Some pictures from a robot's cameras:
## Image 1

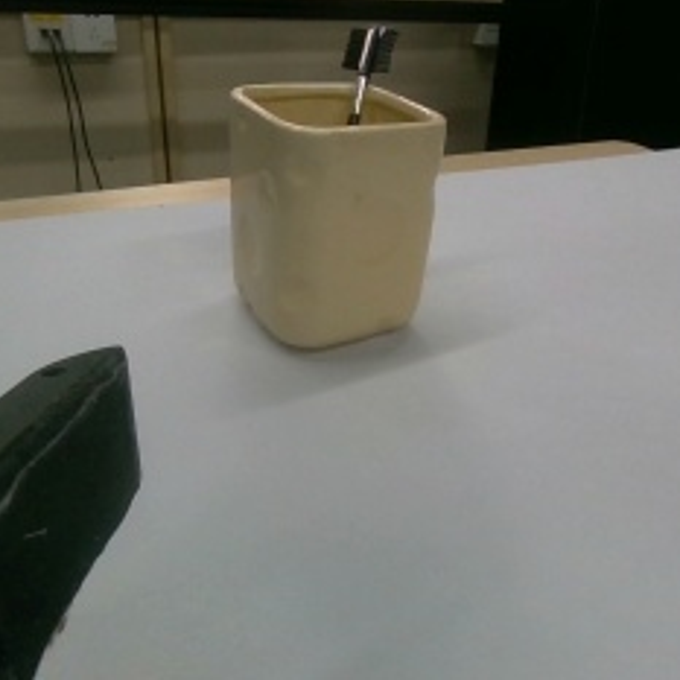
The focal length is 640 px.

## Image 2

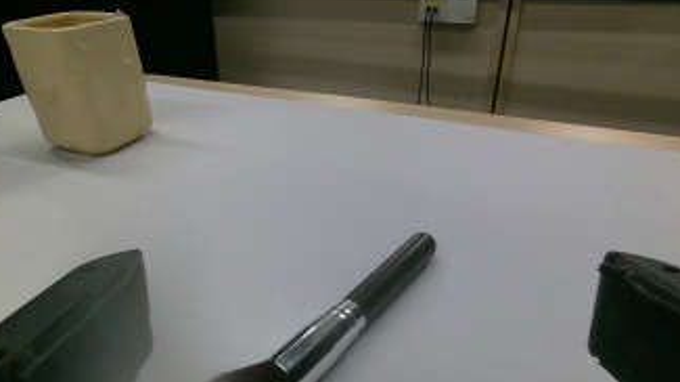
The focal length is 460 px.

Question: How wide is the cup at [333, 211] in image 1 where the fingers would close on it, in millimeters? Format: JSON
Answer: {"result_mm": 96}

